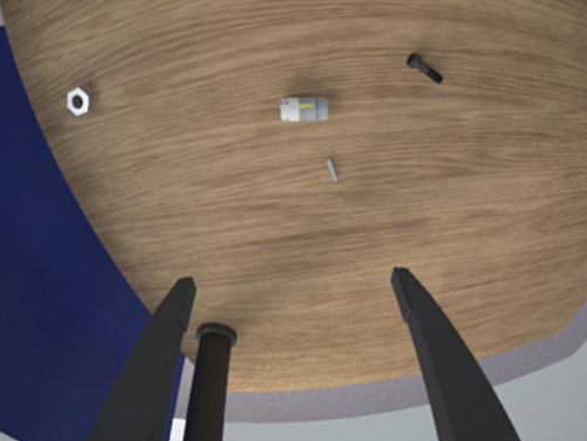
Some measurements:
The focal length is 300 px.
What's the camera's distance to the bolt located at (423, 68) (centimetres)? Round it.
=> 29 cm.
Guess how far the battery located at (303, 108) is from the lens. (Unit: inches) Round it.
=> 12 in.
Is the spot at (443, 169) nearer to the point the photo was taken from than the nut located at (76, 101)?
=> No.
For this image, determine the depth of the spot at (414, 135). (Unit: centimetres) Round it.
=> 35 cm.
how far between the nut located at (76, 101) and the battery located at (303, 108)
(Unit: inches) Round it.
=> 11 in.
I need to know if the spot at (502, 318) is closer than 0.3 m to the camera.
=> No.
